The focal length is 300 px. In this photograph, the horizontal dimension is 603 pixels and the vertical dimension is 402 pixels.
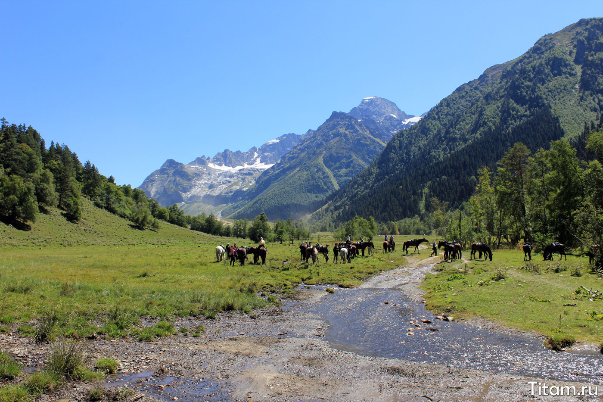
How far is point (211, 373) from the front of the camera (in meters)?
10.6

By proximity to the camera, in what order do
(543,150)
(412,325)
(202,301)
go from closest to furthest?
1. (412,325)
2. (202,301)
3. (543,150)

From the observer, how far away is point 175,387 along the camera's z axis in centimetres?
941

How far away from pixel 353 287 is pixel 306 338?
48.6 ft

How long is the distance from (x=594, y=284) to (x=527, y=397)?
17036 mm

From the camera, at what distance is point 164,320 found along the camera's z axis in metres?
15.9

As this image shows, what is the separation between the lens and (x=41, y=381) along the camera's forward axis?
26.8 ft

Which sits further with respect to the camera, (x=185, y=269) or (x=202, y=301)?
(x=185, y=269)

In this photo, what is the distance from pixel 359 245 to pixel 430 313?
36635 mm

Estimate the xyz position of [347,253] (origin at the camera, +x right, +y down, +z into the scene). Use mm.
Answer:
(7035, 7919, 46125)

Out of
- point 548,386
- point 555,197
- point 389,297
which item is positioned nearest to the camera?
point 548,386

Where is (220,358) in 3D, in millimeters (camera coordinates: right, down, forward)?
(-3199, 6194, 11961)

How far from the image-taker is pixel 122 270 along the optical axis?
31125 mm

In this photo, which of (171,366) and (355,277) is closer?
(171,366)

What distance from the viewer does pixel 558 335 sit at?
12.2 meters

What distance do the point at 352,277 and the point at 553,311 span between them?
19.3 m

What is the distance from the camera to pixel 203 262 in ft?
128

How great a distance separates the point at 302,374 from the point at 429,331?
7.77 metres

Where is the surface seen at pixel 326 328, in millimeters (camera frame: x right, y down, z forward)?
(1351, 6956, 16562)

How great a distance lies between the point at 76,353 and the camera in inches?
374

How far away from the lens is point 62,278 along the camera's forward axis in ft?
75.2

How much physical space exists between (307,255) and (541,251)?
32.9 m

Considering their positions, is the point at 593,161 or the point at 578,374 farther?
the point at 593,161
